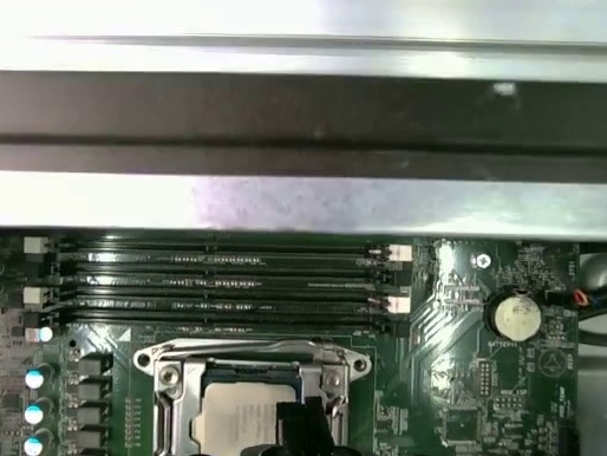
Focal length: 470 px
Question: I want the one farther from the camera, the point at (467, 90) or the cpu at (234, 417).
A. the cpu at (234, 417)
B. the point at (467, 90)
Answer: A. the cpu at (234, 417)

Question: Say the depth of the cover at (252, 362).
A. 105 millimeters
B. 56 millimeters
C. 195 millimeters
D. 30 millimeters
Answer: C. 195 millimeters

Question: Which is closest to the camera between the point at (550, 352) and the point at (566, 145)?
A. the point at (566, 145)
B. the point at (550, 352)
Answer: A. the point at (566, 145)

